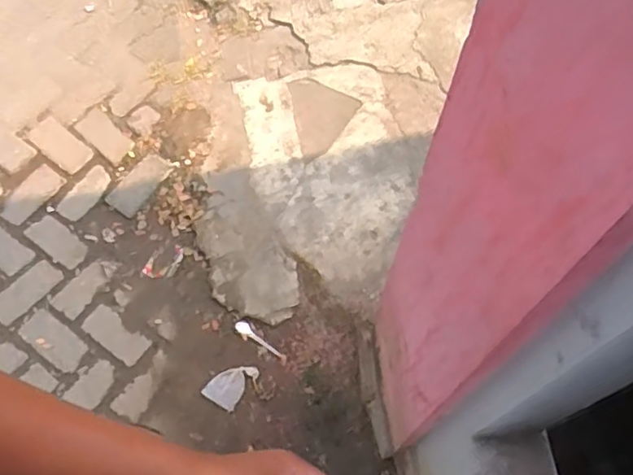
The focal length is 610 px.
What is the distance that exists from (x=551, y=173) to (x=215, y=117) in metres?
1.51

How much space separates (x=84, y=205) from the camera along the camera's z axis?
1.76m

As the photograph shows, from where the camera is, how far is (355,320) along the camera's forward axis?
1.55m

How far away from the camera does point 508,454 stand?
0.86 metres

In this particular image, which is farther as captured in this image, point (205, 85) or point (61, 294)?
point (205, 85)

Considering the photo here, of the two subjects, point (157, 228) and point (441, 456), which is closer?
point (441, 456)

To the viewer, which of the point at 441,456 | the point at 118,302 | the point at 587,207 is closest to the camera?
the point at 587,207

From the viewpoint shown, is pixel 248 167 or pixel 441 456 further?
pixel 248 167

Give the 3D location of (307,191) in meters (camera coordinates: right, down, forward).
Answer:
(-0.027, -0.131, 1.722)

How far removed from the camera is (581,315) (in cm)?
51.1

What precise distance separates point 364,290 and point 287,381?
30.5 centimetres

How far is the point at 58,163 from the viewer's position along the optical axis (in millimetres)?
1798

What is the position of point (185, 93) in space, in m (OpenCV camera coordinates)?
(-0.409, -0.450, 1.897)

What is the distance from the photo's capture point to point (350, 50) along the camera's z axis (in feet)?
6.39

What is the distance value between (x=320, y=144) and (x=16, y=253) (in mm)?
904

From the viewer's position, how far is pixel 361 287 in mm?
1591

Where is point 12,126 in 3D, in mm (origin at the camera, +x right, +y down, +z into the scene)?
(-924, -338, 1842)

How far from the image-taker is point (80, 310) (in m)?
1.62

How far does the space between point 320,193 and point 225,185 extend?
27.8 cm

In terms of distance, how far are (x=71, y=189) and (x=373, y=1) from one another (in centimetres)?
112.7

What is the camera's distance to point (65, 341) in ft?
5.17

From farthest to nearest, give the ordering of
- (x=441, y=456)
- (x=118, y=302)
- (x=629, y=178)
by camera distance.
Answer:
(x=118, y=302)
(x=441, y=456)
(x=629, y=178)

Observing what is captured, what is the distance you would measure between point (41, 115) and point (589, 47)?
1793mm
